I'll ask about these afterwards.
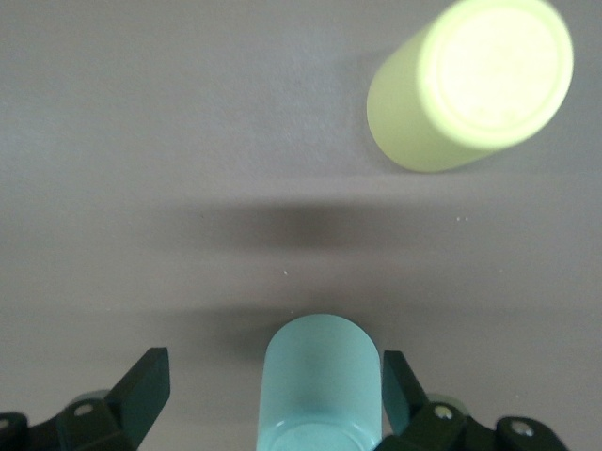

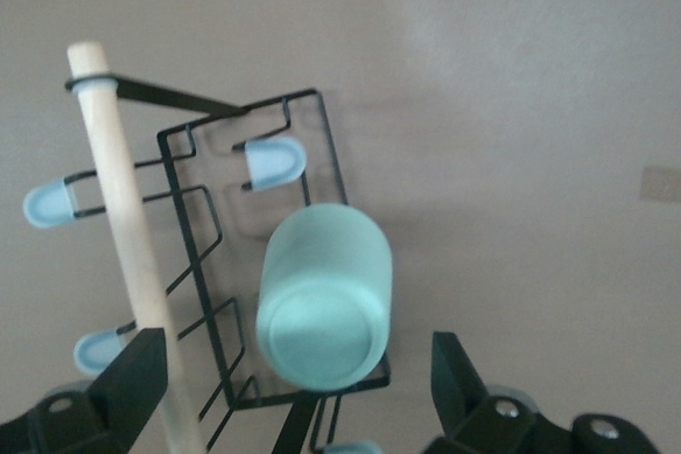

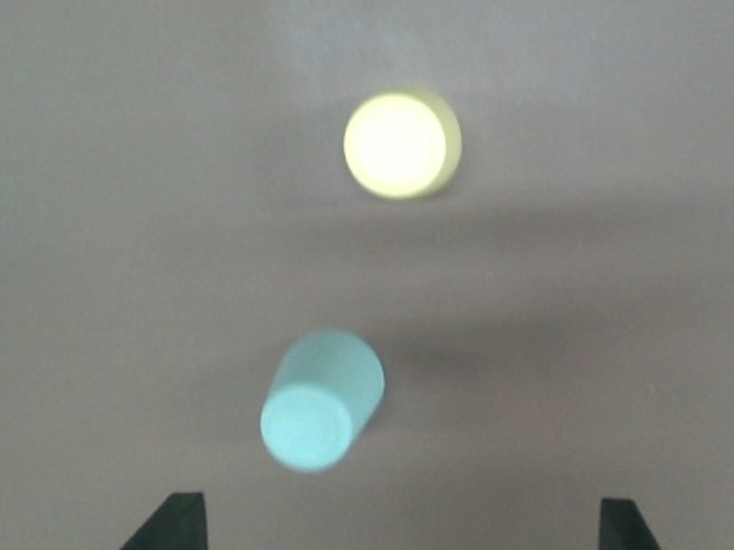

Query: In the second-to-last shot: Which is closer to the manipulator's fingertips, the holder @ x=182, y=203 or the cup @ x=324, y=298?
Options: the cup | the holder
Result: the cup
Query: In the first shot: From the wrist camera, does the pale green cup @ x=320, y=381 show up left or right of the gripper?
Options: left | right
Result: right
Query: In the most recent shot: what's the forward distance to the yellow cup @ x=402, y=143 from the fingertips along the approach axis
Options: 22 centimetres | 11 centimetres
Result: 22 centimetres
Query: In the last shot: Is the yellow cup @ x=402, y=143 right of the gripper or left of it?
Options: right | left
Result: left
